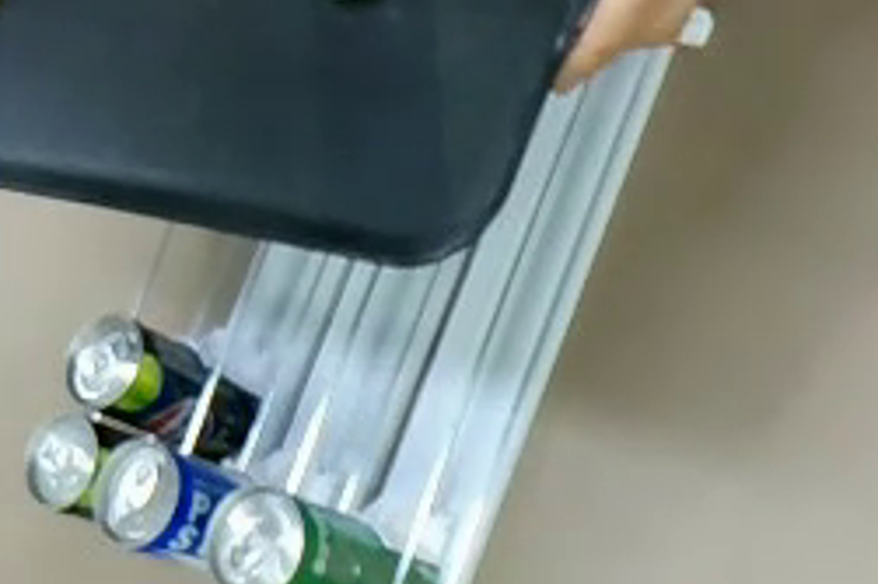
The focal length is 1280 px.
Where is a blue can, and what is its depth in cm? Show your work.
Position in the image: (159, 498)
Opposite edges: (141, 550), (181, 460)
Size in pixels = sqrt((181 - 141)^2 + (550 - 460)^2) = 98 px
Physical size ≈ 4.5 cm
Depth = focal length * physical size / size in pixels = 1280 * 4.5 / 98 = 58.8 cm
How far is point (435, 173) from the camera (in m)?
0.438
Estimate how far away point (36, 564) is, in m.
0.769
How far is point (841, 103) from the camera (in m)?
0.633
